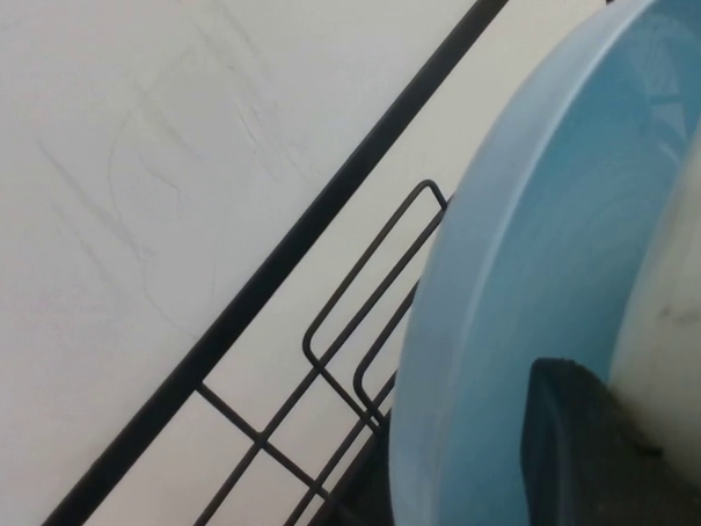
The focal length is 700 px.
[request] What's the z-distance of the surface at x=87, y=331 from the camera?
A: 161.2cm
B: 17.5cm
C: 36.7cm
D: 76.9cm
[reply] C
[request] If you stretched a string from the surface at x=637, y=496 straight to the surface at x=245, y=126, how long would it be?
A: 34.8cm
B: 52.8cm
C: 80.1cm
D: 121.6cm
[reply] A
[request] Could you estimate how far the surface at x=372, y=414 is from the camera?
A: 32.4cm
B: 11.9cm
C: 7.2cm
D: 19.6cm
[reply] A
